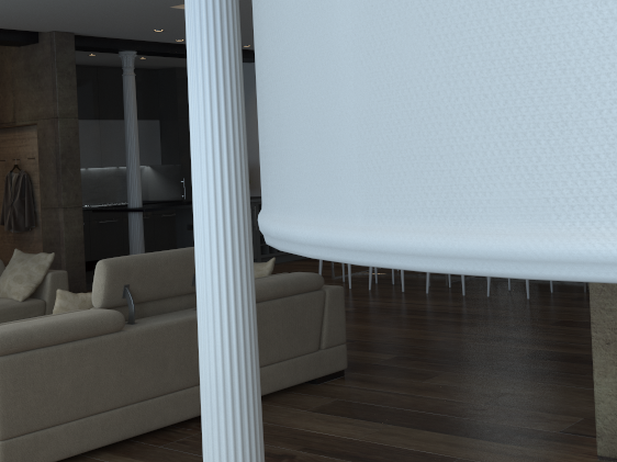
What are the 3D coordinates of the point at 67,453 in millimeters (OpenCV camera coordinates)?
(-1147, 1056, 4742)

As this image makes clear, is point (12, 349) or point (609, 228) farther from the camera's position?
point (12, 349)

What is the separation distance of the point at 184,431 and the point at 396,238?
5.06 m

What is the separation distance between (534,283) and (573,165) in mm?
10307

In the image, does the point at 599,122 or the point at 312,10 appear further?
the point at 312,10

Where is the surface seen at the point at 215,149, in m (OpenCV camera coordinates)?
(-0.27, -0.24, 2.84)

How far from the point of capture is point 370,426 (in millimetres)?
5199

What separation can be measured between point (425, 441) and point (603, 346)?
1032 mm

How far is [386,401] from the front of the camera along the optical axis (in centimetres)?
571

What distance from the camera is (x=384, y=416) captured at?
5.38 meters

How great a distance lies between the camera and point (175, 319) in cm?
530

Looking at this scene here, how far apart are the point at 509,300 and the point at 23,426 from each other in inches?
226

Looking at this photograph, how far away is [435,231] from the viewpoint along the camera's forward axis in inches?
14.5

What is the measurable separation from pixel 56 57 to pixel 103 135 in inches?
153

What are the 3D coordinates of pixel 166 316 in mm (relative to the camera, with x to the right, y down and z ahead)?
(-782, 468, 5420)

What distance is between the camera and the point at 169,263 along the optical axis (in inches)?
214

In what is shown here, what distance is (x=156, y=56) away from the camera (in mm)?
12756

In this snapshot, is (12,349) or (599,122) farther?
(12,349)

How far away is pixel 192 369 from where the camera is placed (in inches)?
211

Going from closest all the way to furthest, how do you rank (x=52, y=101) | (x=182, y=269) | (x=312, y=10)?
(x=312, y=10) < (x=182, y=269) < (x=52, y=101)

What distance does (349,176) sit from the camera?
0.41 m

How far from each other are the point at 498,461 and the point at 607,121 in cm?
440

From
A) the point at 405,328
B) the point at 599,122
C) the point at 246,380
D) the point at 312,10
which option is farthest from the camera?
the point at 405,328
